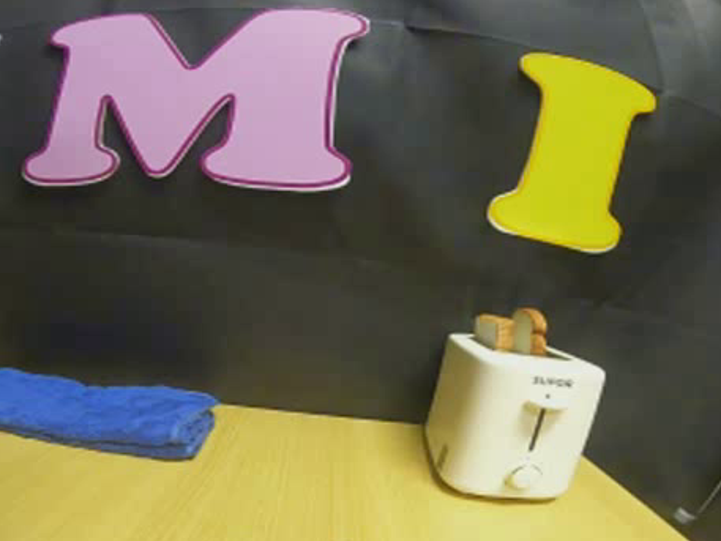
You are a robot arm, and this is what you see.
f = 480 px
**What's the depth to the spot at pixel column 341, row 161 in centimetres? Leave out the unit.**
49.9

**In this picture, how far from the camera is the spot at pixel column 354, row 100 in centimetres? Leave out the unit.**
48.9

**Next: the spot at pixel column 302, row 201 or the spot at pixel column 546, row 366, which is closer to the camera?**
spot at pixel column 546, row 366

